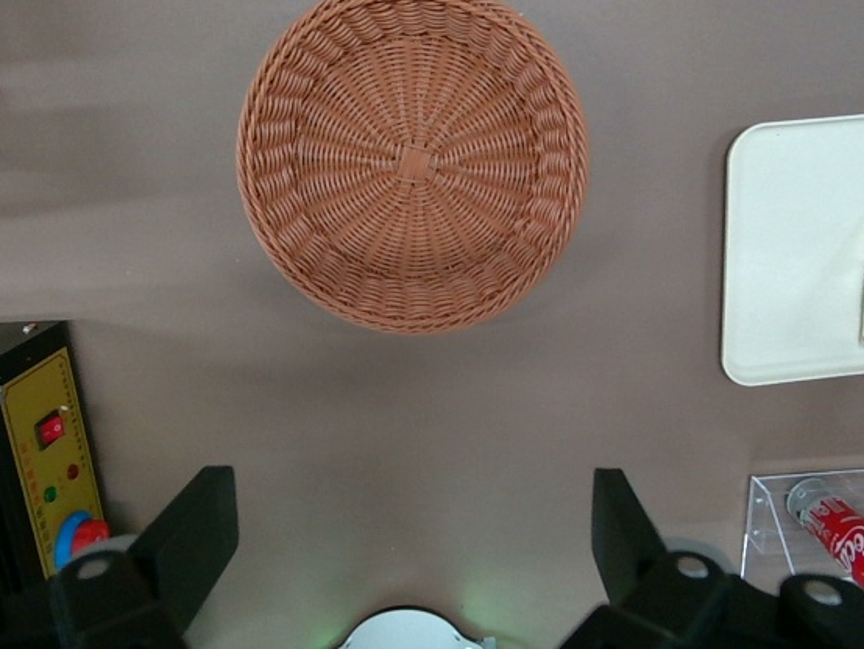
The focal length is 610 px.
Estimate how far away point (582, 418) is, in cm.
63.8
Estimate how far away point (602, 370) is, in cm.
62.5
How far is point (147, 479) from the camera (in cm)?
63.1
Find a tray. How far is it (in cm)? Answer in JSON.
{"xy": [808, 180], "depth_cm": 58.2}
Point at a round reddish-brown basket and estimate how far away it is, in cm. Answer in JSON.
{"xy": [414, 153], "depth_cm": 54.5}
